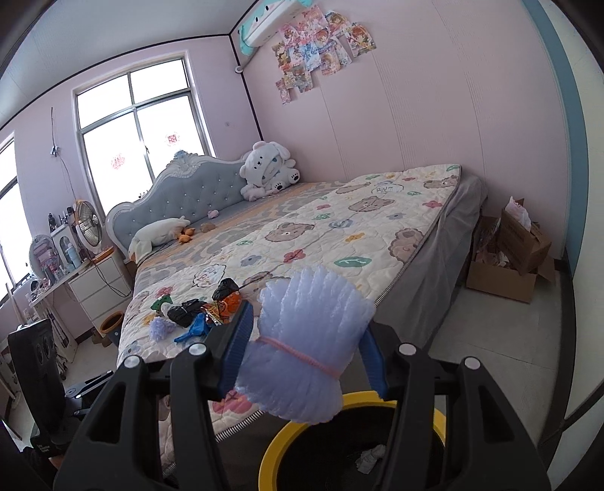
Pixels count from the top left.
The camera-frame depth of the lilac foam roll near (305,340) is 100 mm.
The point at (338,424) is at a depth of 295 mm.
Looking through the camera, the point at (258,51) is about 1920 mm away.
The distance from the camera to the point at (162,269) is 1147 mm.
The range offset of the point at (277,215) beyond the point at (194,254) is 292 mm.
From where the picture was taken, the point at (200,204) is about 2235 mm away.
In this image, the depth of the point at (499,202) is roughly 1039 mm.
